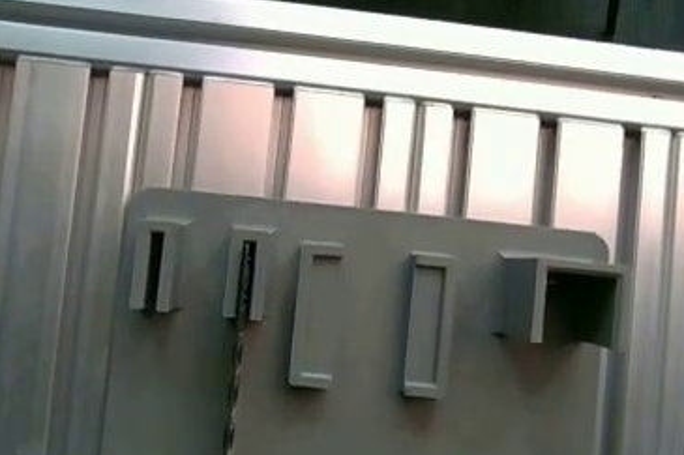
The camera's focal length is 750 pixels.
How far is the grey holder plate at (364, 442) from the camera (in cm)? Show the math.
Physical size: about 20.8 cm
Opposite edges: (109, 393), (594, 435)
Size in pixels = sqrt((594 - 109)^2 + (435 - 393)^2) = 487 px
Depth = focal length * physical size / size in pixels = 750 * 20.8 / 487 = 32.0 cm
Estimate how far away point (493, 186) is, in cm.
32.9
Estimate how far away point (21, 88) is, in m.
0.314
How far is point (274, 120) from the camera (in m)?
0.325
